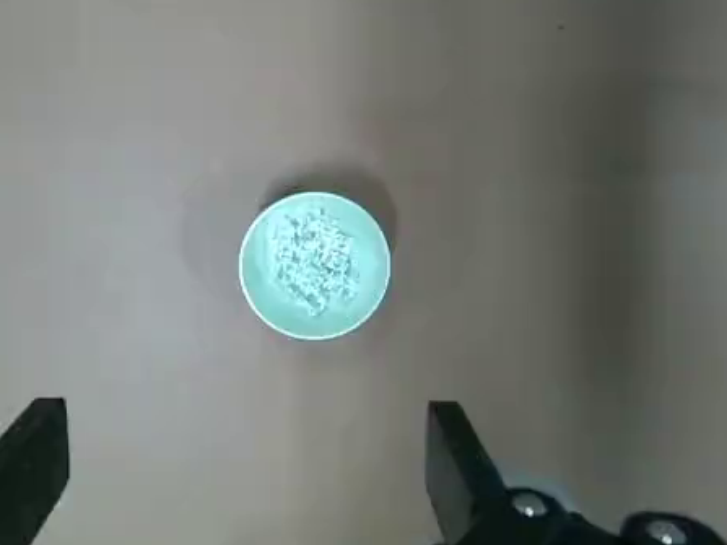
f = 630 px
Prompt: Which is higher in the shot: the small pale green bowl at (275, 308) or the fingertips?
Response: The small pale green bowl at (275, 308)

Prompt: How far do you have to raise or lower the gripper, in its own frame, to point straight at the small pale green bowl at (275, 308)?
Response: Down by 0.098 m

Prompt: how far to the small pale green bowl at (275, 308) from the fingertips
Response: Approximately 0.436 m

